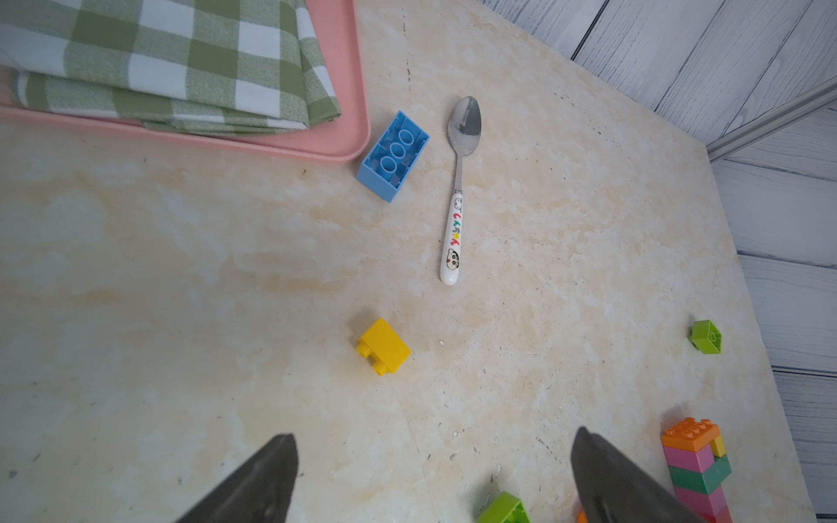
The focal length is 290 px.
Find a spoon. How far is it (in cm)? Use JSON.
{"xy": [466, 122], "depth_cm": 28.6}
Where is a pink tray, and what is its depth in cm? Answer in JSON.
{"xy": [335, 140], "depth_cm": 23.0}
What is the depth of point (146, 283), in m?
0.16
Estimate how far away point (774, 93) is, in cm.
54.4
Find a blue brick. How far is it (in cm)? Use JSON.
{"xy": [385, 169], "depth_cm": 22.1}
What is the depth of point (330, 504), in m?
0.17
